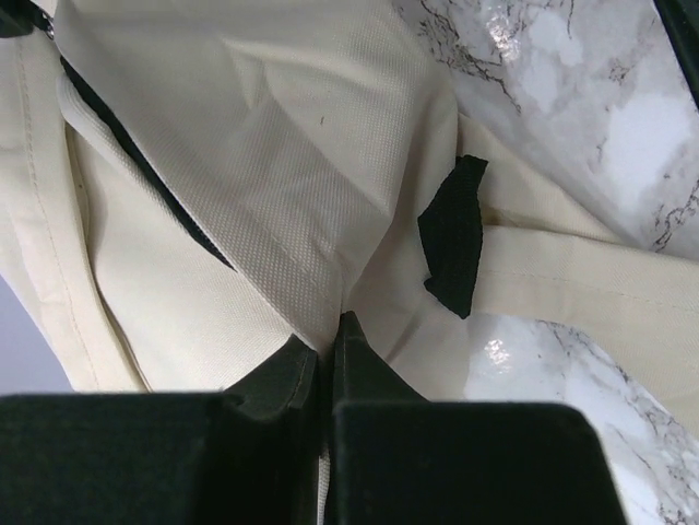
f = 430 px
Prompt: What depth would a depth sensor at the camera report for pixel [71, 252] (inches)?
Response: 8.3 inches

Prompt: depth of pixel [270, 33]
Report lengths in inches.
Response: 6.9 inches

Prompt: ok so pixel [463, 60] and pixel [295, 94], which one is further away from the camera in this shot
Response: pixel [463, 60]

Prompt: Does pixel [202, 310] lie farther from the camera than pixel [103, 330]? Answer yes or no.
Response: no

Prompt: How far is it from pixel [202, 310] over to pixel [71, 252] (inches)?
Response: 3.6 inches

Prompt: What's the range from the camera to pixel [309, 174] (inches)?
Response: 6.0 inches

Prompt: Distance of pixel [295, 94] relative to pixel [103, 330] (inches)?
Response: 6.2 inches

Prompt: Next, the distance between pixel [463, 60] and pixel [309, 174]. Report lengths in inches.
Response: 4.5 inches

